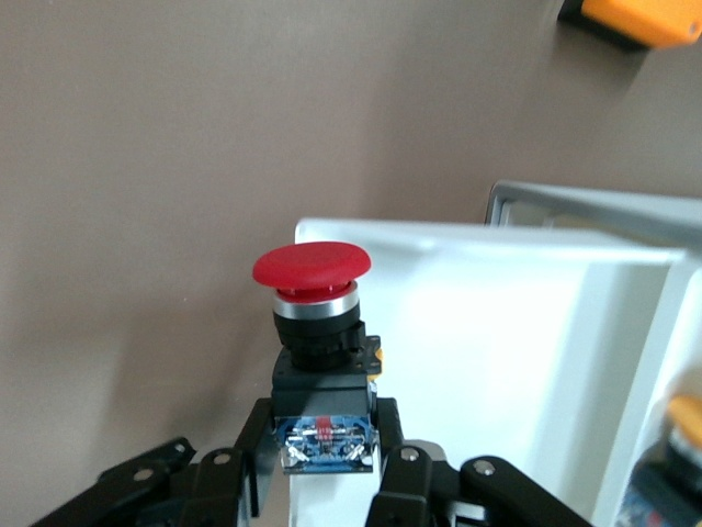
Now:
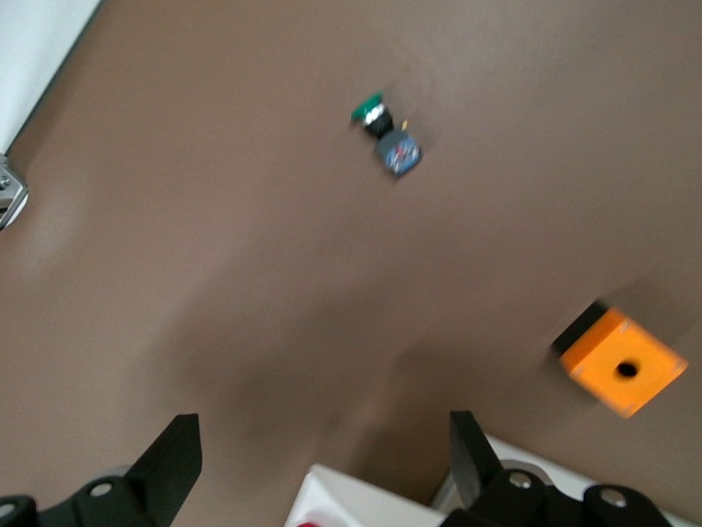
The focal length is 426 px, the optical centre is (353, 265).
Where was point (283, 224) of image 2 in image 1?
out of view
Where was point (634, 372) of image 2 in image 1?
out of view
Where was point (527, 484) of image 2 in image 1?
on the gripper
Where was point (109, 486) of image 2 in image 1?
on the gripper
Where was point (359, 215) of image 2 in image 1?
out of view
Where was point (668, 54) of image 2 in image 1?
out of view
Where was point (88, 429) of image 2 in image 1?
out of view
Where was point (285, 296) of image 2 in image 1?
[177, 74]
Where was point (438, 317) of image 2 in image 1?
[401, 28]
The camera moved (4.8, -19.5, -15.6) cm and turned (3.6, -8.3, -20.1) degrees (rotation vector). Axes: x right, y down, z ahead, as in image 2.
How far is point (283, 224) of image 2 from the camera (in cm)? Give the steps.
Same point in image 1: out of view, so can't triangulate
Depth: about 48.5 cm
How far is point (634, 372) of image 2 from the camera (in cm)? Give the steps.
Same point in image 1: out of view, so can't triangulate
Depth: about 41.5 cm
